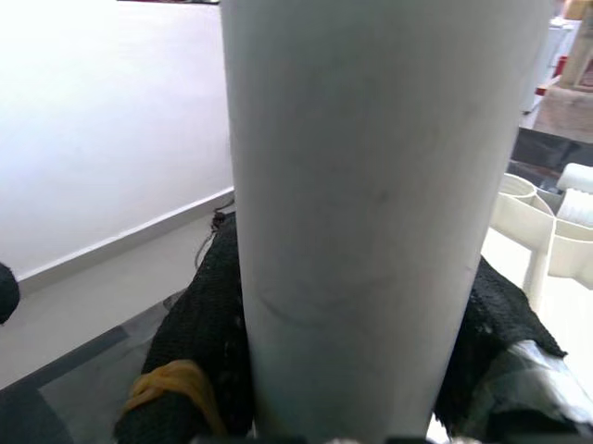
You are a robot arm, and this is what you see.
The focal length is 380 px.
> distance camera the spot at pixel <521, 226>
about 28.0 centimetres
> distance camera the spot at pixel <413, 296>
about 5.5 centimetres
> distance camera the spot at pixel <487, 314>
about 6.3 centimetres
> distance camera the spot at pixel <68, 387>
about 18.6 centimetres
> distance camera the spot at pixel <313, 396>
about 5.7 centimetres
> distance camera the spot at pixel <168, 328>
about 6.3 centimetres
> does the spot at pixel <556, 283> sit further than 13 centimetres away from the lens
Return a boolean.
true
